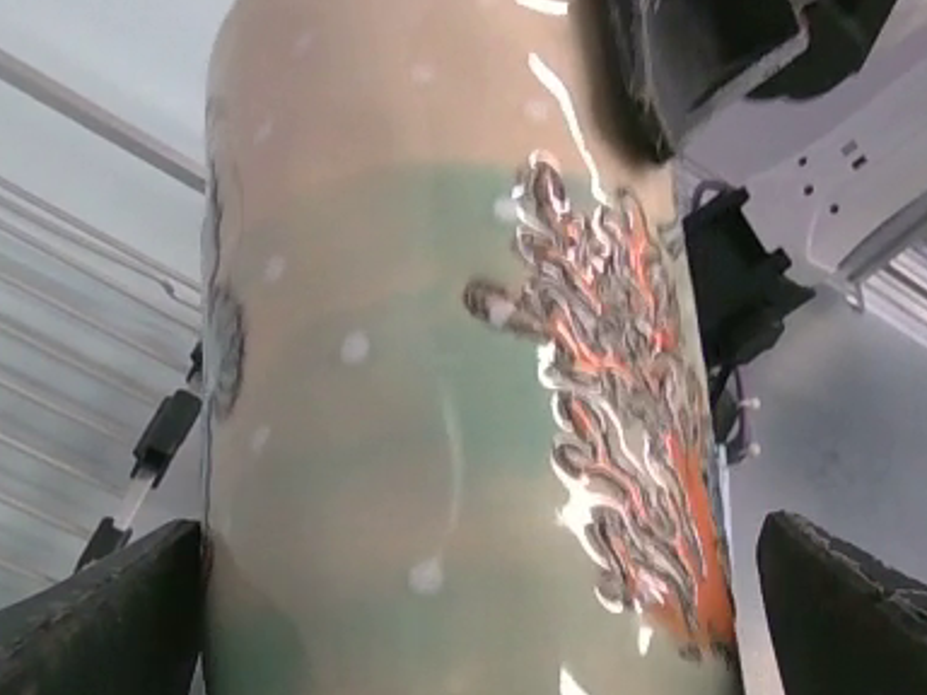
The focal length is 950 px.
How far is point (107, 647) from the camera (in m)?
0.117
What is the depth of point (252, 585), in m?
0.122
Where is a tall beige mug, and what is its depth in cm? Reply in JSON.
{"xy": [471, 643], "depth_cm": 10.7}
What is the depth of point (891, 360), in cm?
88.9
